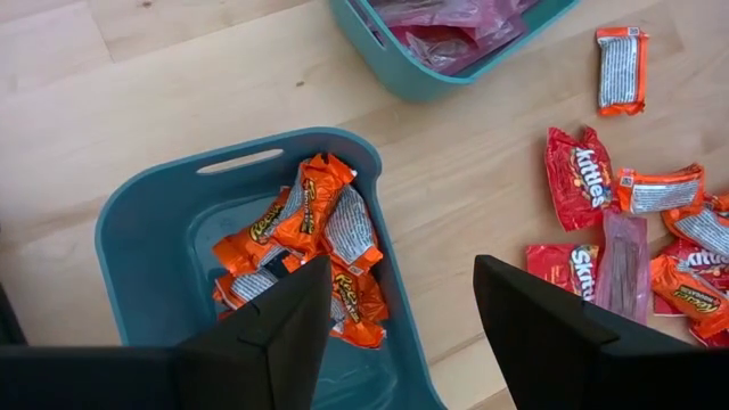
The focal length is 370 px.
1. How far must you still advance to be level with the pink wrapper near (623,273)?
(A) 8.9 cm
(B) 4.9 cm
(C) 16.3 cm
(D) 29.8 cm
(C) 16.3 cm
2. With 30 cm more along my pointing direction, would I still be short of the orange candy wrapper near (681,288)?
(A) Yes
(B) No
(B) No
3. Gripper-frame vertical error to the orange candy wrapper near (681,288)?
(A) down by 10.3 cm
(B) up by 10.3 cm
(A) down by 10.3 cm
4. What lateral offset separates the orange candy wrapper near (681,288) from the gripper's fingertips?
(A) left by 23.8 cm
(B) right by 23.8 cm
(B) right by 23.8 cm
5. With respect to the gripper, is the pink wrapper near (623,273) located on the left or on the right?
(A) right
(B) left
(A) right
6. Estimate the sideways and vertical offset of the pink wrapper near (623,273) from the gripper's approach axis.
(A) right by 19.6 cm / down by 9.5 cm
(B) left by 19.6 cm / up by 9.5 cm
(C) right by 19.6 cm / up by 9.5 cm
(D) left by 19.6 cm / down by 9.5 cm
(A) right by 19.6 cm / down by 9.5 cm
